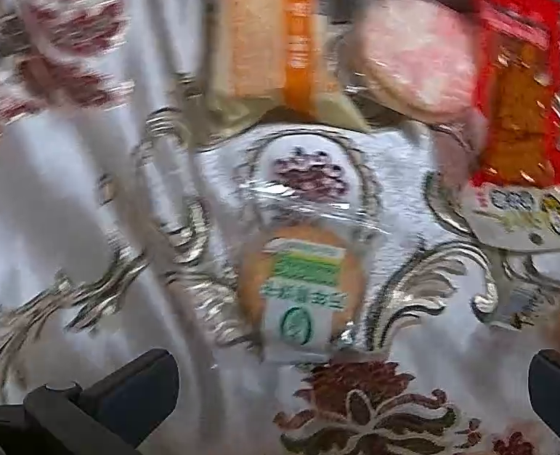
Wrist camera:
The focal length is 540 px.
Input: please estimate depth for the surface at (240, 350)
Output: 21.2cm
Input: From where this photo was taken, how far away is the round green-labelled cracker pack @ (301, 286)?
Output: 20.6cm
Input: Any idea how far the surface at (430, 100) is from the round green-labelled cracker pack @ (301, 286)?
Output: 11.4cm
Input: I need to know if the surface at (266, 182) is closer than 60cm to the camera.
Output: yes
